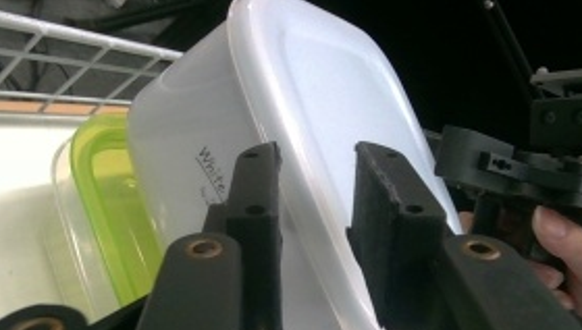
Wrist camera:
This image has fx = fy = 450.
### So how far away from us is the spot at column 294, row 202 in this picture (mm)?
122

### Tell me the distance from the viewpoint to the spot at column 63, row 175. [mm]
139

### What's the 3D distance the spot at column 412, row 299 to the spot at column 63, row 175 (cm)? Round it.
11

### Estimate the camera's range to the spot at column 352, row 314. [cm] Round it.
13

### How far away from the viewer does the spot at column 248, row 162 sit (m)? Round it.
0.10

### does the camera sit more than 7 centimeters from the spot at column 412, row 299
yes

